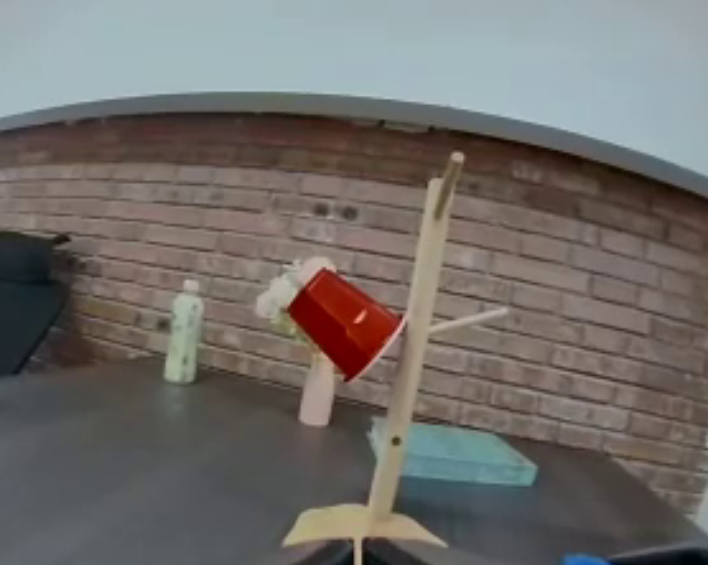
How far does the surface at <62, 337> lie from the point of view of this shot? ~1.062 m
How far off is the surface at <133, 281> from the surface at <92, 57>? ~0.715 m
How far is the surface at <182, 92> from where the picture was taken? ~0.902 m
